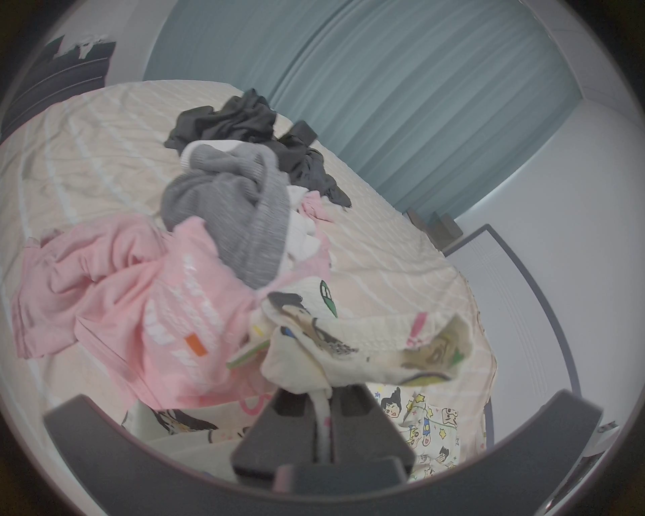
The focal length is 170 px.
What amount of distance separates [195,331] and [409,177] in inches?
57.56

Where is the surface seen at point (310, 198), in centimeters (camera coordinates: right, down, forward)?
(-2.6, -14.3, 40.3)

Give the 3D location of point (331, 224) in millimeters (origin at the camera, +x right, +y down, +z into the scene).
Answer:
(25, -83, 421)

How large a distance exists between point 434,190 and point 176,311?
1.64 metres

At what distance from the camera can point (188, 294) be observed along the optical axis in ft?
0.31

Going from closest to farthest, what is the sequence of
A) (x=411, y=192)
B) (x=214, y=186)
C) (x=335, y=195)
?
(x=214, y=186)
(x=335, y=195)
(x=411, y=192)

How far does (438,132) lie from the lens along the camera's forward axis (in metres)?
0.89

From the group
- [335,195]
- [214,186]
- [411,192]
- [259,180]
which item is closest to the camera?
[214,186]

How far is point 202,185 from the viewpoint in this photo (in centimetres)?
14.2

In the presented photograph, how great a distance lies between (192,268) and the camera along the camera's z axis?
104mm

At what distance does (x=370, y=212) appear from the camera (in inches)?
26.55

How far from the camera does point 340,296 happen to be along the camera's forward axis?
295 mm

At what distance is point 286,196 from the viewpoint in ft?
0.59

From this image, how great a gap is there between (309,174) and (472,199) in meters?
1.54

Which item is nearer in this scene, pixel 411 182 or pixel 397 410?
pixel 397 410

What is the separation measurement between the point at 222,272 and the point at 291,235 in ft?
0.33

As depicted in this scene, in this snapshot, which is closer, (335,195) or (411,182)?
(335,195)

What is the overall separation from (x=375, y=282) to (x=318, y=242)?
19.1 cm

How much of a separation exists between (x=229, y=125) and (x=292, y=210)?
21.4 cm

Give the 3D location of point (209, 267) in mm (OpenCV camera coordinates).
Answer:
(-80, 7, 112)

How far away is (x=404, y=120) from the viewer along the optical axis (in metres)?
0.91

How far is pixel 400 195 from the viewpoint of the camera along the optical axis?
1.27 m
